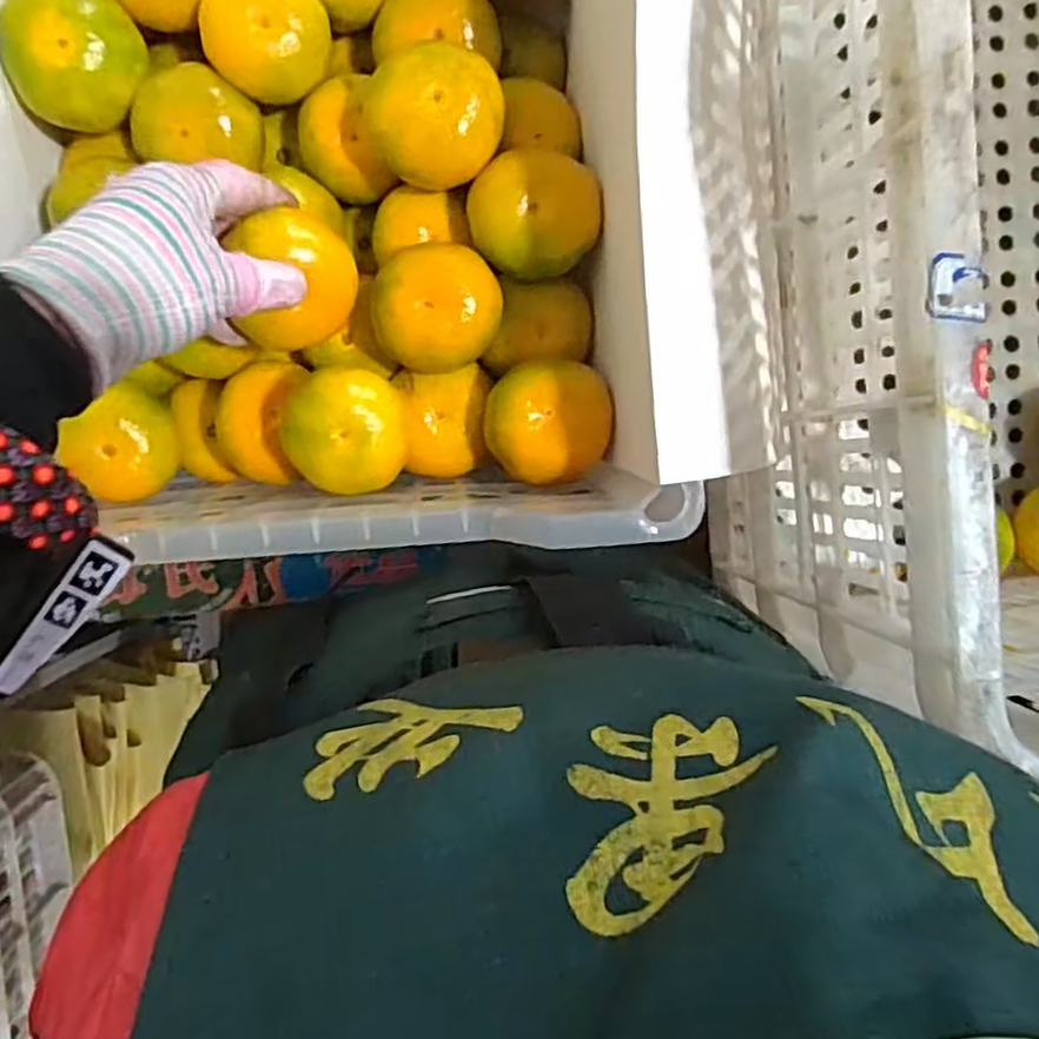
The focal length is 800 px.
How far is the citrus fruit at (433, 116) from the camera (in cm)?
41.2
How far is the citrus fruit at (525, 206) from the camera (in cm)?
42.3
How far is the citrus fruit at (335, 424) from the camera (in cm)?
41.8
